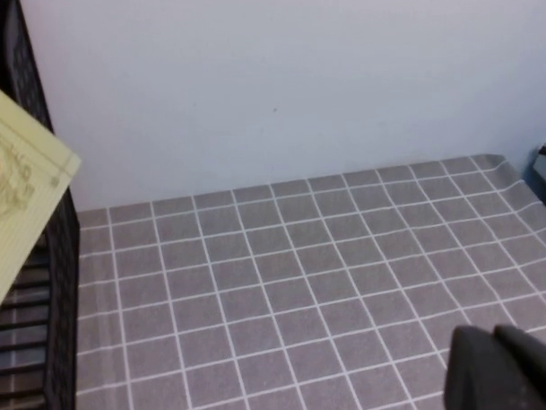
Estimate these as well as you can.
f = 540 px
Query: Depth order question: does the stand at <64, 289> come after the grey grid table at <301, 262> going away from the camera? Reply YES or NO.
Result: NO
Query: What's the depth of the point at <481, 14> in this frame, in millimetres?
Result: 594 mm
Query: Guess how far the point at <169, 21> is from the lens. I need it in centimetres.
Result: 49.4 cm
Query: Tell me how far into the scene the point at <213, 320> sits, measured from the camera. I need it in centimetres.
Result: 53.3 cm
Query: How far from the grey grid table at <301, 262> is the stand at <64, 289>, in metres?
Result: 0.247 m
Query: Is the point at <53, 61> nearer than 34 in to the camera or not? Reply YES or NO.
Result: YES
